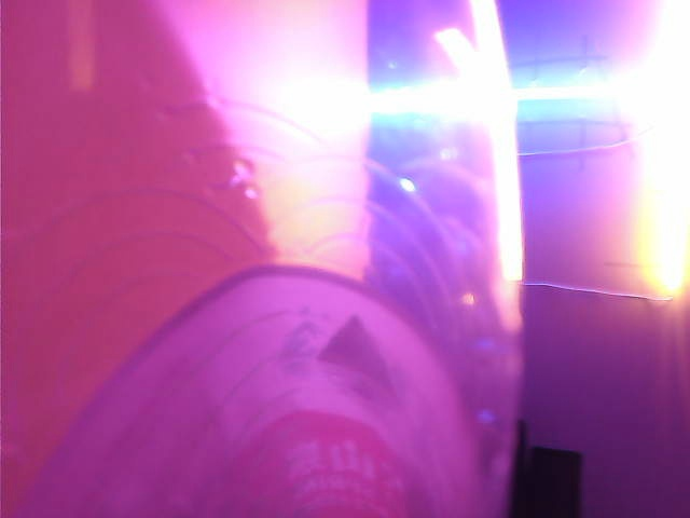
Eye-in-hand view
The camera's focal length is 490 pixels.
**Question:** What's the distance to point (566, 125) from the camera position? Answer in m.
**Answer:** 1.50 m

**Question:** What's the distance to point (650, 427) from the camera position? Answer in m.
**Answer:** 1.52 m

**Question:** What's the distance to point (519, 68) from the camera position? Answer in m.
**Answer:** 1.52 m

